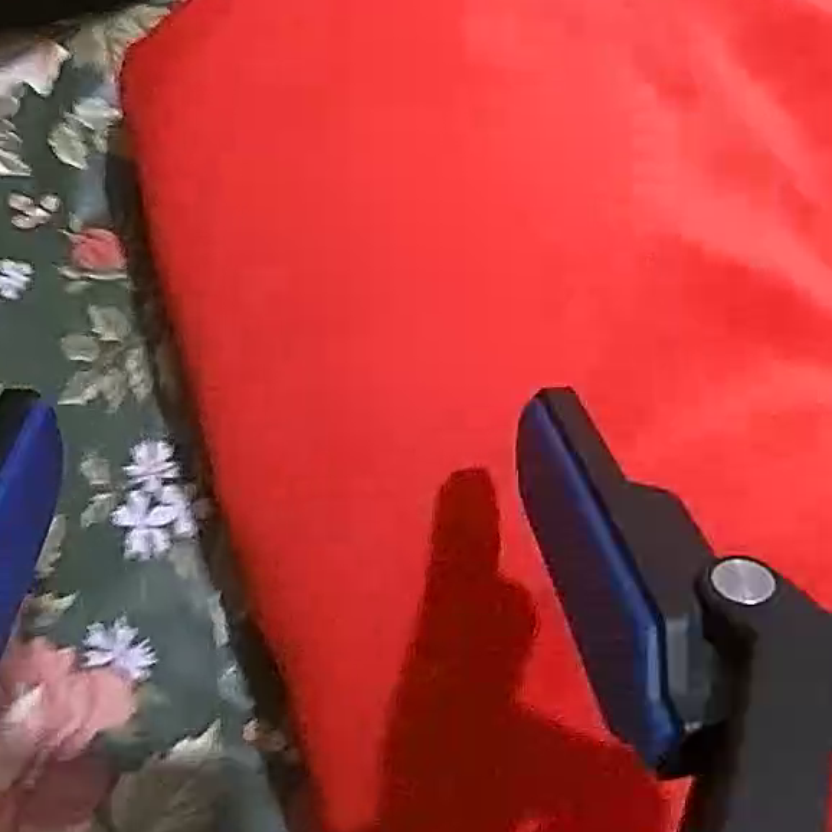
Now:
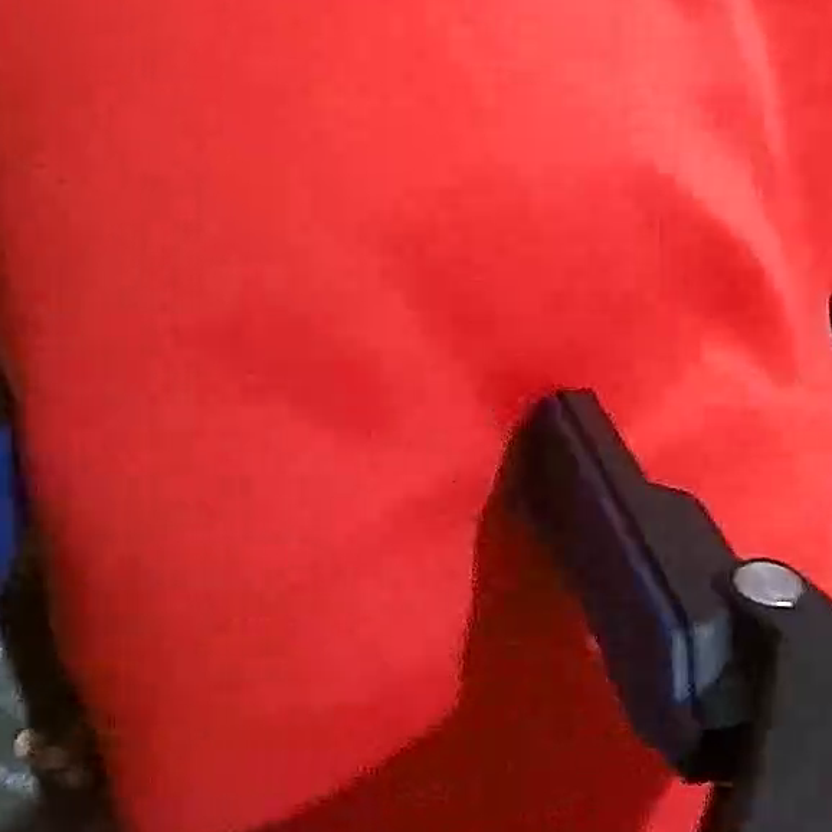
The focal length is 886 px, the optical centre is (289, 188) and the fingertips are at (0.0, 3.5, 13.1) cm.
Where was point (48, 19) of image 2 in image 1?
[205, 237]
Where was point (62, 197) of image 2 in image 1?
[230, 343]
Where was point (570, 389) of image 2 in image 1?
[550, 393]
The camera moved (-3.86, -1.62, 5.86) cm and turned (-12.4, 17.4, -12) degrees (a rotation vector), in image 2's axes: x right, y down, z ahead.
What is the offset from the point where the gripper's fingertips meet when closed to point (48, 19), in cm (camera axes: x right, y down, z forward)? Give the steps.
Same point in image 1: (205, 237)
Lens distortion: too large to triangulate
Estimated depth ≈ 11.7 cm
Right of the camera = (x - centre x) * depth / focal length = (48 - 289) * 11.7 / 886 = -3.2 cm
Down from the camera = (y - centre y) * depth / focal length = (19 - 188) * 11.7 / 886 = -2.2 cm
Offset = (right, down, depth) - fingertips = (-3.2, -2.2, 11.7) - (0.0, 3.5, 13.1) = (-3.2, -5.7, -1.4) cm
Is that point where the fingertips would close? no
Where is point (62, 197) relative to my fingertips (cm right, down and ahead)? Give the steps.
Same point in image 1: (230, 343)
Lens distortion: small
Corrected for the turn = (230, 343) rotated by (12.4, -17.4, 12) degrees = (-64, 108)
Parallax in x = -64 - 62 = -126 px
Pixels from centre = -64 - 289 = -353 px
Depth = (focal length * move right - pixels from centre * move ahead) / parallax = (886 * (-3.86) - (-353) * 5.86) / (-126) = (-3419.96 - (-2068.58)) / (-126) = -1351.38 / (-126) = 10.7 cm
Right of the camera = (x - centre x) * depth / focal length = (62 - 289) * 10.7 / 886 = -2.7 cm
Down from the camera = (y - centre y) * depth / focal length = (197 - 188) * 10.7 / 886 = 0.1 cm
Offset = (right, down, depth) - fingertips = (-2.7, 0.1, 10.7) - (0.0, 3.5, 13.1) = (-2.7, -3.4, -2.4) cm
Is that point where the fingertips would close? no
